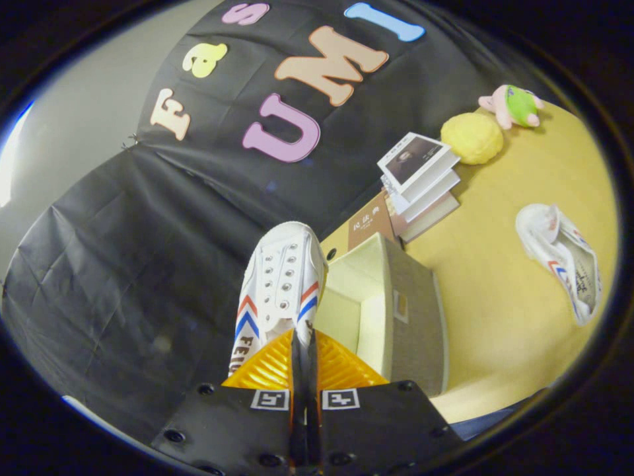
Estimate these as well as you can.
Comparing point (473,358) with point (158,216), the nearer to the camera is point (473,358).
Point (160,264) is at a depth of 71 cm.
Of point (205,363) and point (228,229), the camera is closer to point (205,363).
